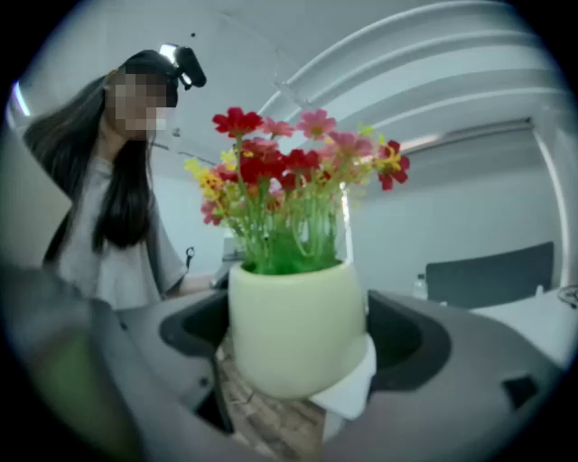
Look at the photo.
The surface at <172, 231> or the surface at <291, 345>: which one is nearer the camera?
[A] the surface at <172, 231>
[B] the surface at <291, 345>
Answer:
[B]
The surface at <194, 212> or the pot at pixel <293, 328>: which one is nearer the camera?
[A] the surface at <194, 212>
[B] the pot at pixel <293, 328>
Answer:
[B]
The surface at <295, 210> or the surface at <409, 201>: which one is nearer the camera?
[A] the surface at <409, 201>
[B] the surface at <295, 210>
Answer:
[B]
